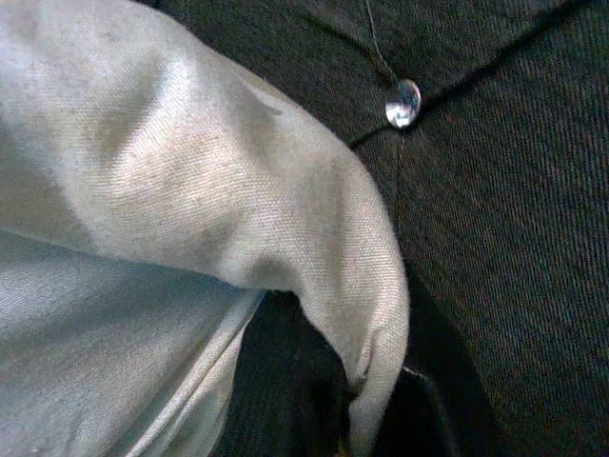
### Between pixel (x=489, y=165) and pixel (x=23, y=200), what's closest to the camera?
Pixel (x=23, y=200).

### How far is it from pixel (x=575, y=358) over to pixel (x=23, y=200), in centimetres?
10.6 centimeters.

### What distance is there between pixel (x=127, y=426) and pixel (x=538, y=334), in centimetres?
9.1 centimeters.

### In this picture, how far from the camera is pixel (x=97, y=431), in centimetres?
8.1 centimeters.

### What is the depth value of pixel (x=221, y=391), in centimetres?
8.9 centimeters.

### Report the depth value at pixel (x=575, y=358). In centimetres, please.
7.9 centimeters.

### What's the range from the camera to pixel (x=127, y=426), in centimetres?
8.4 centimeters.

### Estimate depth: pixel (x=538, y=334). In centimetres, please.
8.2 centimeters.

